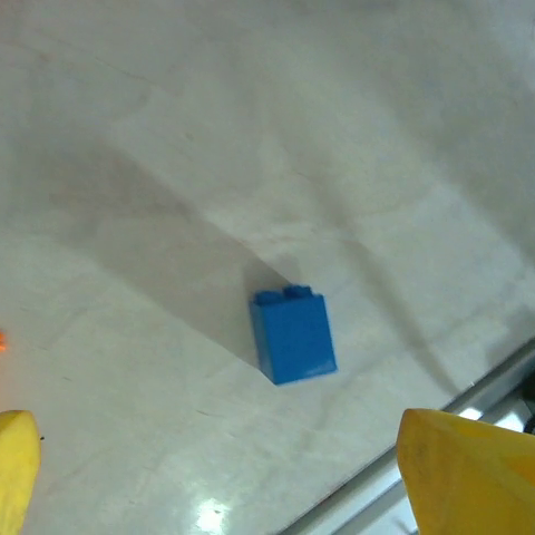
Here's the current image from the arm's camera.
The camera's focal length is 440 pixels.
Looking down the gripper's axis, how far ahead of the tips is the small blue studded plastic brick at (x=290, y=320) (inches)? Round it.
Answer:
4 inches
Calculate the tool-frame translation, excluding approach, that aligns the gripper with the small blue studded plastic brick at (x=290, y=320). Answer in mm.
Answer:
36 millimeters to the right, 40 millimeters down
